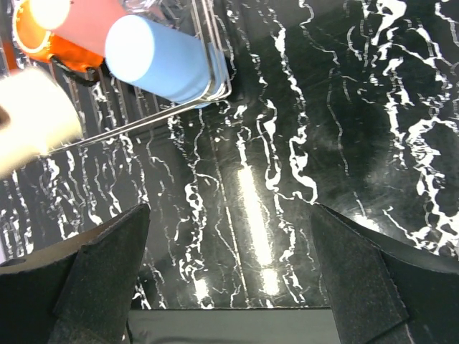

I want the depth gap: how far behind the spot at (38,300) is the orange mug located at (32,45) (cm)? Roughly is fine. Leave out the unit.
31
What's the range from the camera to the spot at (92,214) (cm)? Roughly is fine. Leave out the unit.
52
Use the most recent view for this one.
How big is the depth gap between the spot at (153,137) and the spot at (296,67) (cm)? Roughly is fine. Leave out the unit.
9
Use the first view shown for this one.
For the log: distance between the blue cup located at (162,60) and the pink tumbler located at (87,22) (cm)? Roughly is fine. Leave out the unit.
12
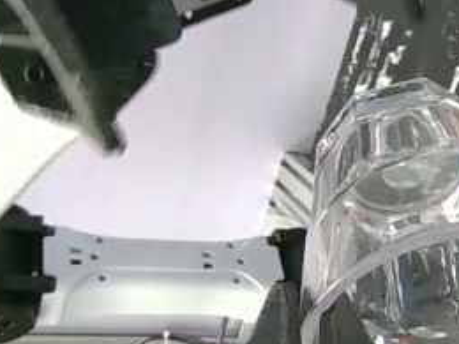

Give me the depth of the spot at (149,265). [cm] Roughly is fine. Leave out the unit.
55
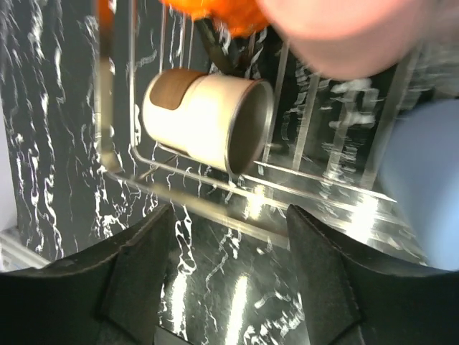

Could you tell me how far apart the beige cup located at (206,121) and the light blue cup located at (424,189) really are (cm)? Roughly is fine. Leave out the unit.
13
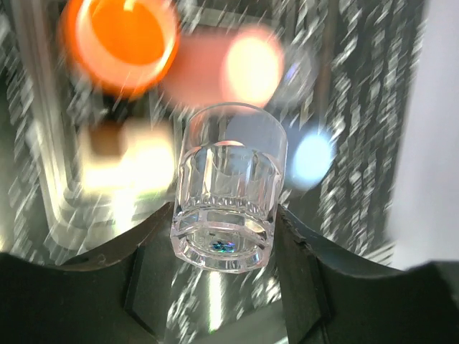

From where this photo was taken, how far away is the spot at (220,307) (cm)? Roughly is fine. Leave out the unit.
50
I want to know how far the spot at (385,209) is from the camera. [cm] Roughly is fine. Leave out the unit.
74
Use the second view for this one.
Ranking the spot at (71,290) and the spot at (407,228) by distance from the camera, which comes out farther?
spot at (71,290)
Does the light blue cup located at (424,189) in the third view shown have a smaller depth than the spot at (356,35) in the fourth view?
yes
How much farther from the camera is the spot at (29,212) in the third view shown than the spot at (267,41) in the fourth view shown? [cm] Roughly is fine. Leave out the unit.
28
